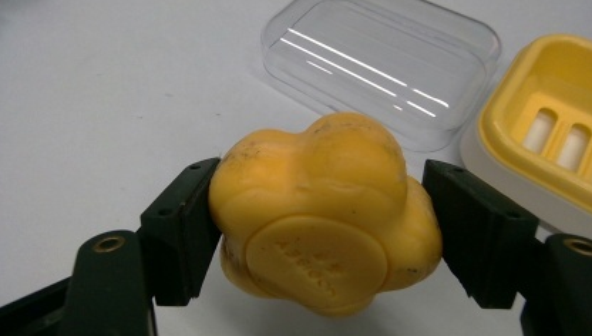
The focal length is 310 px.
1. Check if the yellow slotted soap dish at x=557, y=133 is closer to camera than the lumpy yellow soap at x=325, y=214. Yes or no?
No
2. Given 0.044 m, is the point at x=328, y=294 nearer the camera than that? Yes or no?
No
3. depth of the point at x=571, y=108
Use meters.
0.170 m
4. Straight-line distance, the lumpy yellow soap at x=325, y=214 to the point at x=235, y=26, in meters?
0.198 m
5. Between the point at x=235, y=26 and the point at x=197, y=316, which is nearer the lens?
The point at x=197, y=316
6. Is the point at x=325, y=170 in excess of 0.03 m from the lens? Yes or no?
Yes
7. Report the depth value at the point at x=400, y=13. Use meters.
0.225 m
